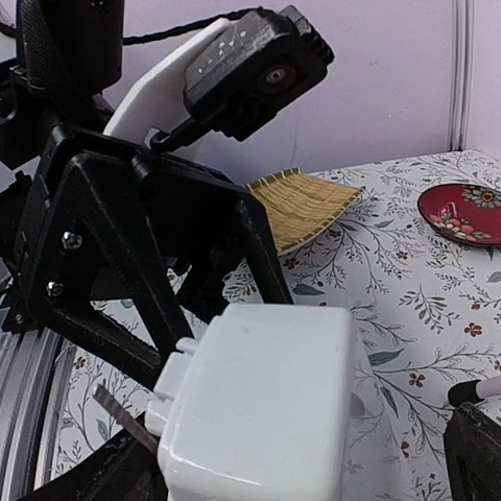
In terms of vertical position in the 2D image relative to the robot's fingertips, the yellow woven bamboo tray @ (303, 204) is further up.
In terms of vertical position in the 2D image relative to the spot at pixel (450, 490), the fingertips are further up.
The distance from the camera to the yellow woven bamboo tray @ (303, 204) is 19 inches.
